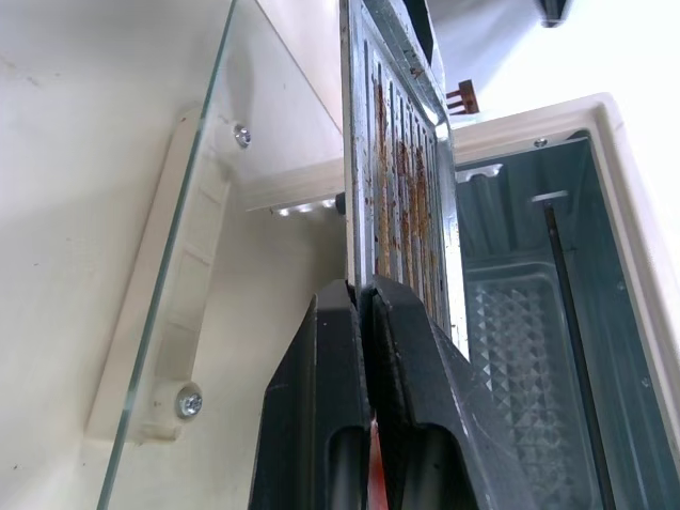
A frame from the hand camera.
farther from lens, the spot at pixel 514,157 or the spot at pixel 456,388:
spot at pixel 514,157
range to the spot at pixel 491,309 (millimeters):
375
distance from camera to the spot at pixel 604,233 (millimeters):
232
